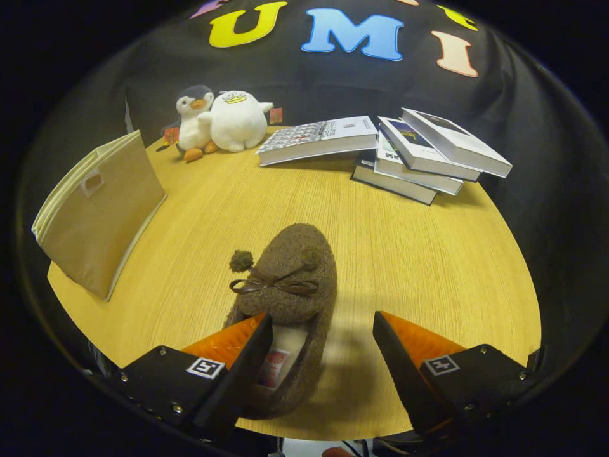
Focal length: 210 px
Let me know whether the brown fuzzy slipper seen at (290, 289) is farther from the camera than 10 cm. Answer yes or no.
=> Yes
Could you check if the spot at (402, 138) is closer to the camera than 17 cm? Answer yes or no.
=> No
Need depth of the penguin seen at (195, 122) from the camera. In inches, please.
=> The camera is separated from the penguin seen at (195, 122) by 15.8 in.
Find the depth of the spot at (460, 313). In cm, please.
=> The z-distance from the camera to the spot at (460, 313) is 19.3 cm.
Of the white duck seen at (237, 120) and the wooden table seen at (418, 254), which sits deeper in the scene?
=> Comparing how far the white duck seen at (237, 120) and the wooden table seen at (418, 254) are from the camera, the farther is the white duck.
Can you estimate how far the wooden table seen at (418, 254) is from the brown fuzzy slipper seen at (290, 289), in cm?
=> The estimated distance from the wooden table seen at (418, 254) to the brown fuzzy slipper seen at (290, 289) is 19.6 cm.
